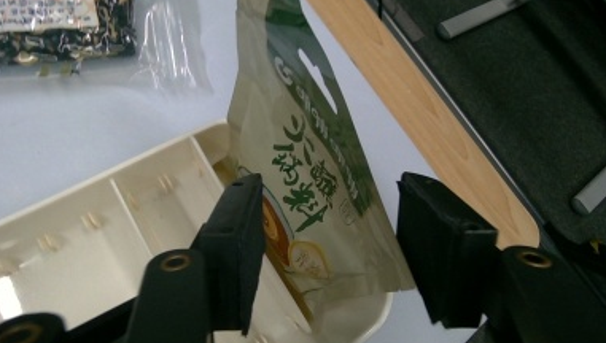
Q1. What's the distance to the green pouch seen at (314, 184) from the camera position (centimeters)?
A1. 15.8 cm

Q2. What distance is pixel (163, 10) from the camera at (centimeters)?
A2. 27.5 cm

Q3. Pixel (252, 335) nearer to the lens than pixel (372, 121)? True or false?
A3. true

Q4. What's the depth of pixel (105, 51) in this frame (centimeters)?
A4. 25.0 cm

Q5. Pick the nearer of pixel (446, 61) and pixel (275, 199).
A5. pixel (275, 199)

